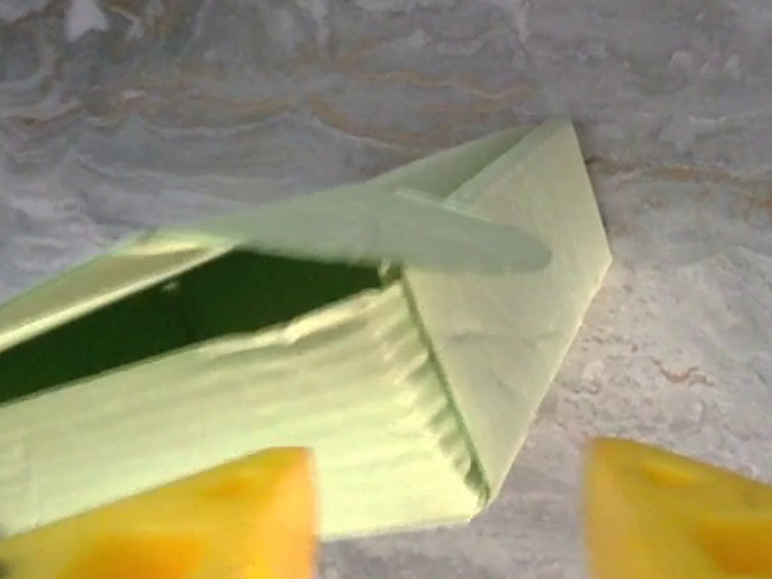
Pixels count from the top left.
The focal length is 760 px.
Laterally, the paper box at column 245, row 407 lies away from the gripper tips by 3.1cm left.
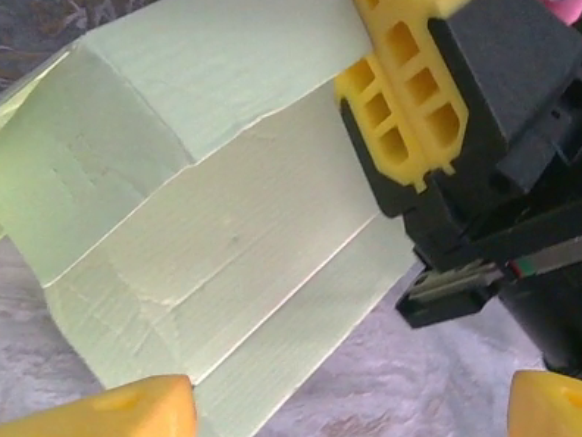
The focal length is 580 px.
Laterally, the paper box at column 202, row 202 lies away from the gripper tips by 6.4cm left.
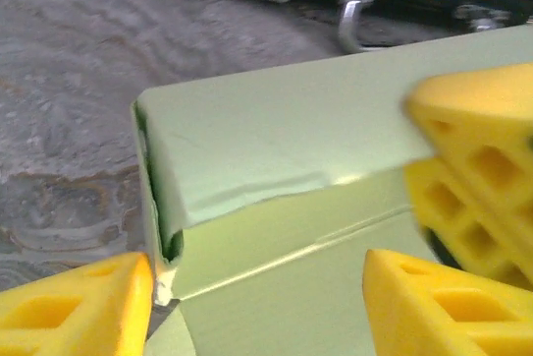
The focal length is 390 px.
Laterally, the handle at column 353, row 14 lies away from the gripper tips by 6.1cm right.
